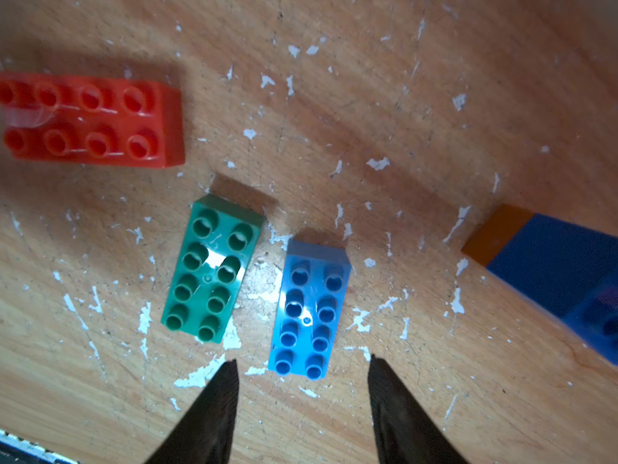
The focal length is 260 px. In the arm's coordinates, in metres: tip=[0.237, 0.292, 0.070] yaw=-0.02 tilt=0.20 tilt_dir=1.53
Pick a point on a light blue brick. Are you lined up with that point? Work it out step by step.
Light blue brick: at (308, 309)
Where the gripper would land: (305, 314)
Error right in the picture ≈ 0.001 m
Error up in the picture ≈ 0.003 m
Picture right, in the arm's axes = (cos(yaw), sin(yaw)) = (cos(-0.02), sin(-0.02)) = (1.000, -0.020)
Picture up, in the arm's axes = (-sin(yaw), cos(yaw)) = (0.020, 1.000)
Move = error right × picture right + error up × picture up = 0.001 × (1.000, -0.020) + 0.003 × (0.020, 1.000) = (0.001, 0.003) m
New position = tip + move = (0.237, 0.292) + (0.001, 0.003) = (0.238, 0.295) m
Distance to move = √(0.001² + 0.003²) = 0.003 m
Lined up (within 0.02 m)? 0.003 < 0.02, so yes
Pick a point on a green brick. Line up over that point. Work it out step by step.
Green brick: at (209, 270)
Where the gripper would land: (305, 314)
Error right in the picture ≈ -0.046 m
Error up in the picture ≈ 0.023 m
Picture right, in the arm's axes = (cos(yaw), sin(yaw)) = (cos(-0.02), sin(-0.02)) = (1.000, -0.020)
Picture up, in the arm's axes = (-sin(yaw), cos(yaw)) = (0.020, 1.000)
Move = error right × picture right + error up × picture up = -0.046 × (1.000, -0.020) + 0.023 × (0.020, 1.000) = (-0.046, 0.024) m
New position = tip + move = (0.237, 0.292) + (-0.046, 0.024) = (0.191, 0.316) m
Distance to move = √((-0.046)² + 0.024²) = 0.052 m
Lined up to begin with (within 0.02 m)? 0.052 ≥ 0.02, so no
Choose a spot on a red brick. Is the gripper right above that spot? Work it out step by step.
Red brick: at (89, 120)
Where the gripper would land: (305, 314)
Error right in the picture ≈ -0.089 m
Error up in the picture ≈ 0.084 m
Picture right, in the arm's axes = (cos(yaw), sin(yaw)) = (cos(-0.02), sin(-0.02)) = (1.000, -0.020)
Picture up, in the arm's axes = (-sin(yaw), cos(yaw)) = (0.020, 1.000)
Move = error right × picture right + error up × picture up = -0.089 × (1.000, -0.020) + 0.084 × (0.020, 1.000) = (-0.087, 0.086) m
New position = tip + move = (0.237, 0.292) + (-0.087, 0.086) = (0.150, 0.378) m
Distance to move = √((-0.087)² + 0.086²) = 0.122 m
Lined up (within 0.02 m)? 0.122 ≥ 0.02, so no
